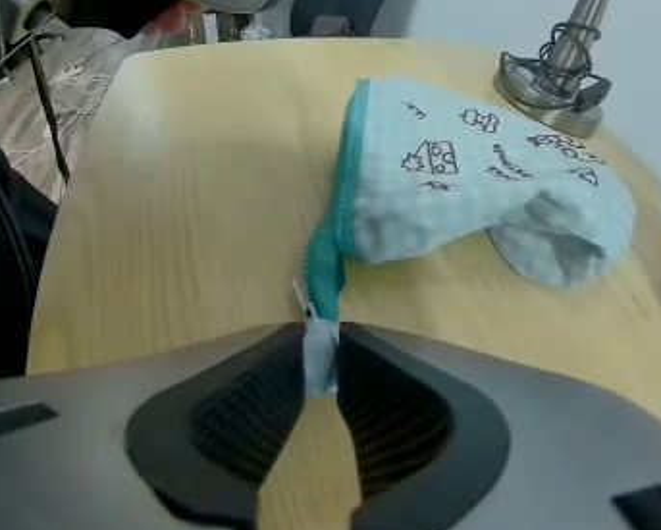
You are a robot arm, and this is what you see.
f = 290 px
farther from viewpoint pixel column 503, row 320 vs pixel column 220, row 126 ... Pixel column 220, row 126
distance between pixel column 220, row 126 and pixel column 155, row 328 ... 6.0 inches
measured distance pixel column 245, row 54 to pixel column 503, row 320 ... 13.7 inches
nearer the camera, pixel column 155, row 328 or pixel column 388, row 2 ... Pixel column 155, row 328
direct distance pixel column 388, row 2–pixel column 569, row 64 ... 33.2 inches
